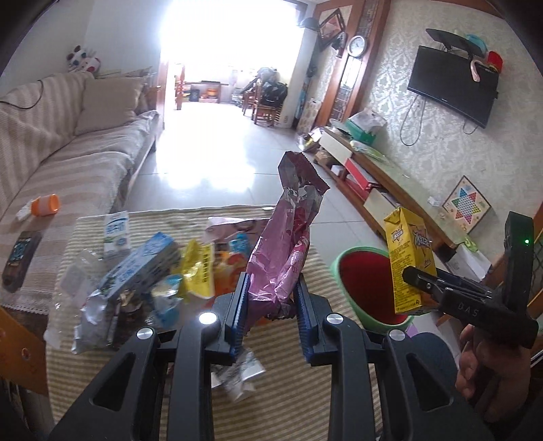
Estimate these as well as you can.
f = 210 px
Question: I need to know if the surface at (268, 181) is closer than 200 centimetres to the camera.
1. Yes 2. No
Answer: 1

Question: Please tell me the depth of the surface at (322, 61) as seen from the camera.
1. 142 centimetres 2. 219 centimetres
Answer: 2

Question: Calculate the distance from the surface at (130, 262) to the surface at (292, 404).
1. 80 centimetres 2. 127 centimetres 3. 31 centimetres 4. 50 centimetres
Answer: 3

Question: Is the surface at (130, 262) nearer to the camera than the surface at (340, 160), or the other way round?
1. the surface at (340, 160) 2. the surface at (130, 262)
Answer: 2

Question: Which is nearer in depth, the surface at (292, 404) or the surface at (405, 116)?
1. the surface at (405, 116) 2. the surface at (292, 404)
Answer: 2

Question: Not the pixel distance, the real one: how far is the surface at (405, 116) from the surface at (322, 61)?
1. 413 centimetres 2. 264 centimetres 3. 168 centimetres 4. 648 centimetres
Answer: 3

